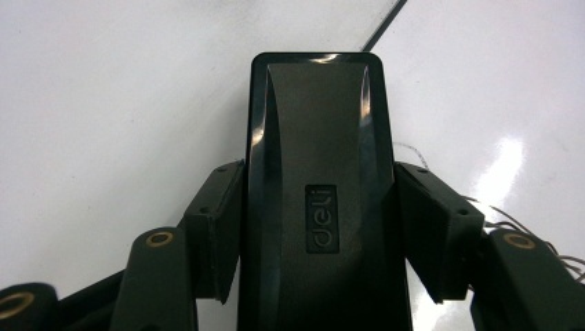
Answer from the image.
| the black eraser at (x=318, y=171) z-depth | 8.4 cm |
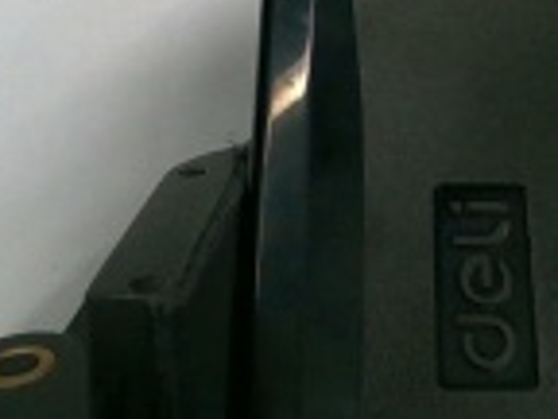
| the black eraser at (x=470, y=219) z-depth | 7.9 cm |
